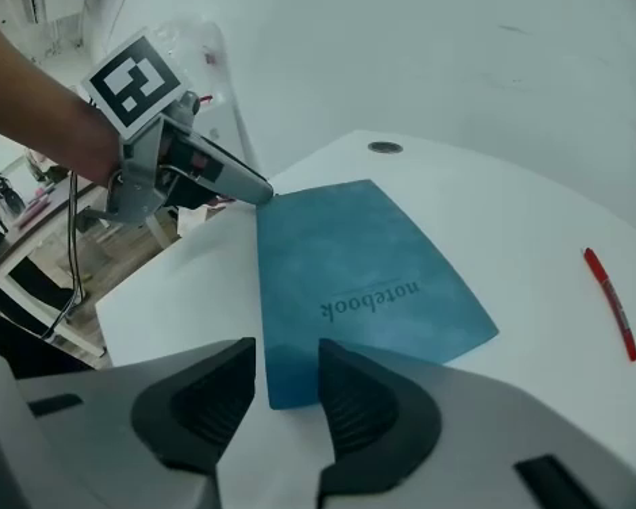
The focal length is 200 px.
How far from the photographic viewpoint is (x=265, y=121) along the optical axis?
0.867m

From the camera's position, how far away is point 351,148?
0.377 m

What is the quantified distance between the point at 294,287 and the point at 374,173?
0.766 feet

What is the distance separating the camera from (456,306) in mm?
148

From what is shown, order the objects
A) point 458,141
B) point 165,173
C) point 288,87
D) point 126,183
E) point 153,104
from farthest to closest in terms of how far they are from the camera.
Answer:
point 288,87 > point 458,141 > point 165,173 > point 126,183 > point 153,104

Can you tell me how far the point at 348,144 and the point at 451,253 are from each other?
315mm

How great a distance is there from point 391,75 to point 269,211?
0.644 meters

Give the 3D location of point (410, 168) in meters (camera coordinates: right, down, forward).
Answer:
(0.151, -0.133, 0.304)

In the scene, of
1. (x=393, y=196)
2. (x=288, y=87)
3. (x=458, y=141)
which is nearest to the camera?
(x=393, y=196)

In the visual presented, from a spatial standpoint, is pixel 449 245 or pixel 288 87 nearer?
pixel 449 245

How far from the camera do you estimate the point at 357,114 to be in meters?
0.636

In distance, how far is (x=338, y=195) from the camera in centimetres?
20.4

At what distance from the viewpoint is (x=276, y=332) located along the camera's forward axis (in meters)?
0.128

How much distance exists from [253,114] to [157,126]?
101.9cm

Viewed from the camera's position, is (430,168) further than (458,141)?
No

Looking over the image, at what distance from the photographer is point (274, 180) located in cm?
29.5

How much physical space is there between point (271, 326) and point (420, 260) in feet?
0.408

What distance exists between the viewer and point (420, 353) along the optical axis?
0.417 ft

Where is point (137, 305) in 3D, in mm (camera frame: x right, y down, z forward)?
(-166, 52, 146)

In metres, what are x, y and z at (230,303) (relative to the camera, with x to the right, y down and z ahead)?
(-0.069, 0.041, 0.152)

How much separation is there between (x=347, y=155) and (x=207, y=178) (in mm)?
273

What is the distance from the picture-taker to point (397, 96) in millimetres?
531

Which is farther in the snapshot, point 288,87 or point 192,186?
point 288,87
